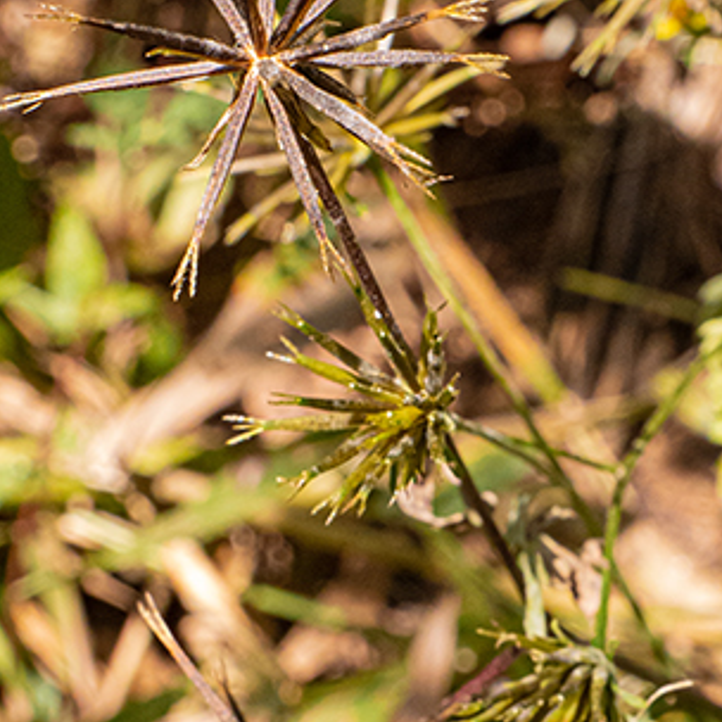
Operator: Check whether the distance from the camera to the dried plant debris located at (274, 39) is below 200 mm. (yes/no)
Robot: Yes
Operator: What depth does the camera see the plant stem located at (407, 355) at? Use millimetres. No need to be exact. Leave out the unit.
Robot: 96
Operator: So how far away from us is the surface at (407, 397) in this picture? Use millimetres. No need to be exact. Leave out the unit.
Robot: 96
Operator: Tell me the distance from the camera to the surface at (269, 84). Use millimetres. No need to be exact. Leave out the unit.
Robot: 87
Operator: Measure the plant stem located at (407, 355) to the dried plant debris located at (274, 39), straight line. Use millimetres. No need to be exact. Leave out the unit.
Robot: 21
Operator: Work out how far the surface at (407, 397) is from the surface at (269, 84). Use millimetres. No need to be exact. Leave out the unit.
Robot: 21
